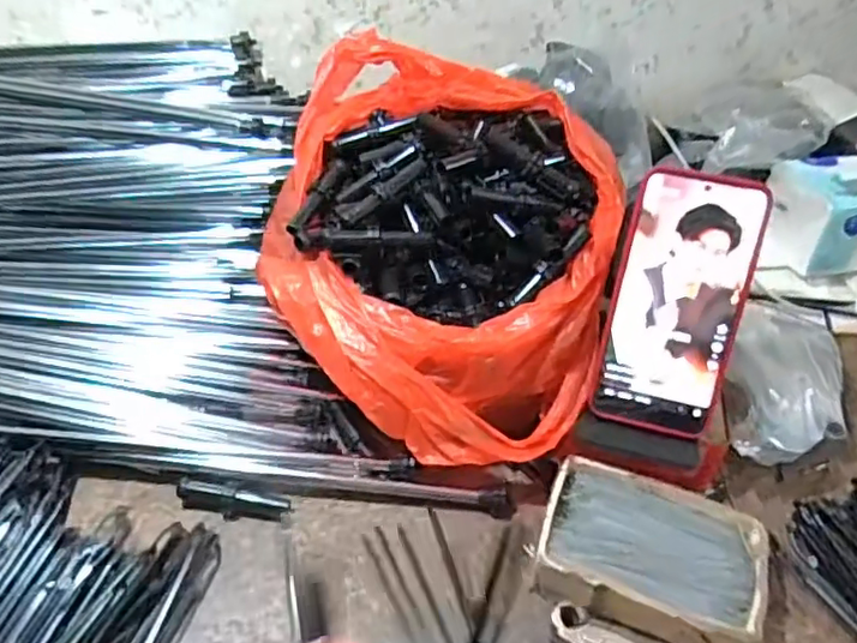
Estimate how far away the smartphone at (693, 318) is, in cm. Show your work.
Opposite edges: (711, 174), (645, 428)
True span parallel to the image plane ≈ 16.5 cm
Span in the image = √((711 − 645)² + (428 − 174)²) = 262 px
Focal length ≈ 710 px
Depth = focal length × true span ÷ span in the image = 710 × 16.5 ÷ 262 = 44.7 cm
